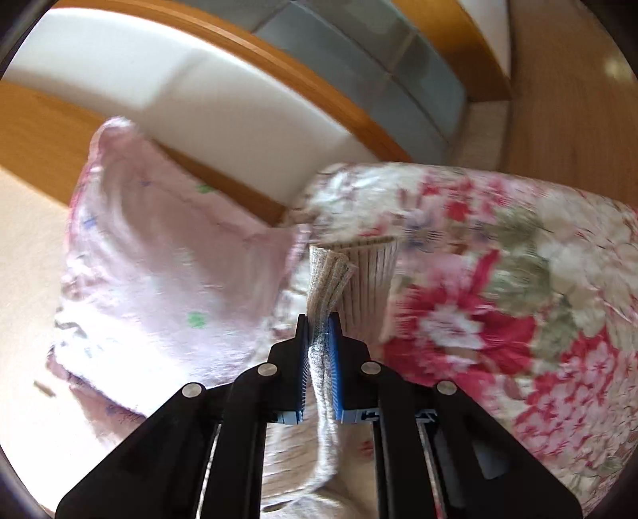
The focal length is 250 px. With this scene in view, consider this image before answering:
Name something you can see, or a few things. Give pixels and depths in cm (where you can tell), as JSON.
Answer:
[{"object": "pink pillow", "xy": [160, 260], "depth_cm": 24.0}, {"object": "flowered bedspread", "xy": [499, 300], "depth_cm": 12.2}, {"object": "beige knit sleeve", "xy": [339, 276]}, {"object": "ribbed cuff", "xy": [369, 276]}]

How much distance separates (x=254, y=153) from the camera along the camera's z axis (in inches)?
14.49

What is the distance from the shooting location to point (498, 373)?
10.4cm

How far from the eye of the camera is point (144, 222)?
23.5 centimetres

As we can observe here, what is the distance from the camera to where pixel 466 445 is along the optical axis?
41 mm

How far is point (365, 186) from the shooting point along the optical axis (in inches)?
11.50

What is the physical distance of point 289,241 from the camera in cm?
36.7

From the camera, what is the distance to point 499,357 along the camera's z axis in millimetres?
108

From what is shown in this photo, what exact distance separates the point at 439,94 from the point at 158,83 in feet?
3.850

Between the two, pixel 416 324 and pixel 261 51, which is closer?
pixel 416 324

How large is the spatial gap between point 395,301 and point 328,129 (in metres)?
0.359

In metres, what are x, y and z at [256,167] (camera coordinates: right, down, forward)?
(-0.103, -0.151, 0.376)

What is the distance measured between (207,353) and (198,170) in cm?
26.9

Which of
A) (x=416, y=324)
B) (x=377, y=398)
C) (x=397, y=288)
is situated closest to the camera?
(x=377, y=398)

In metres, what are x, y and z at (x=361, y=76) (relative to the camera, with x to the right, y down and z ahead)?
(0.151, -0.646, 0.686)

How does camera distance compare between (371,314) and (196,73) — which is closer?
(371,314)

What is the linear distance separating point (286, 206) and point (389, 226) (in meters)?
0.231

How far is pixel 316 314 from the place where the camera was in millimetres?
118
